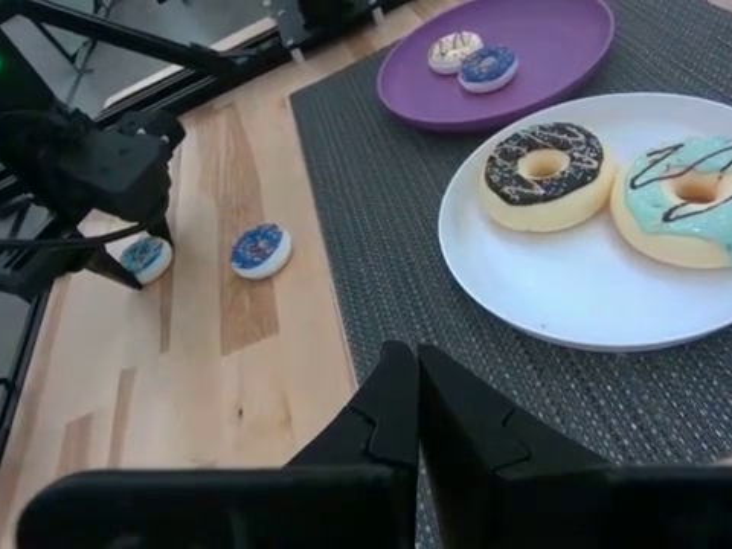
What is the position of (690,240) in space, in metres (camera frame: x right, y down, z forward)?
(0.162, -0.017, 0.244)

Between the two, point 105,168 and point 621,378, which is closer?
point 621,378

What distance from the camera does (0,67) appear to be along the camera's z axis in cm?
29.6

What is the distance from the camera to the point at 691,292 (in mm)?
251

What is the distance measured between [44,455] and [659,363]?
0.401m

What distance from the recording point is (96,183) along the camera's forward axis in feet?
1.052

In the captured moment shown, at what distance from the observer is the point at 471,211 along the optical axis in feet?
1.082

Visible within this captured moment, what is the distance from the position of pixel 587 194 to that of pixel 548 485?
0.892 feet

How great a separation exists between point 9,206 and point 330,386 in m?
0.574

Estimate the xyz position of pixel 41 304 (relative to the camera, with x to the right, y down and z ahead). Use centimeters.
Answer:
(-31.3, 2.9, 47.4)

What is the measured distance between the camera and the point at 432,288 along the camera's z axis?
31.8cm

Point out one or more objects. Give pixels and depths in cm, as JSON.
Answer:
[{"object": "brown-iced donut", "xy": [545, 171], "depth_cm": 30.6}]

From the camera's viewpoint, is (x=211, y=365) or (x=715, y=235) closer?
(x=715, y=235)

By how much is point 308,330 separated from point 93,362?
0.628ft

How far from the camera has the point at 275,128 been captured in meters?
0.520

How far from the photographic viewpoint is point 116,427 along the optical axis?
343 millimetres

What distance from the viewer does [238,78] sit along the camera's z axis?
0.613 metres
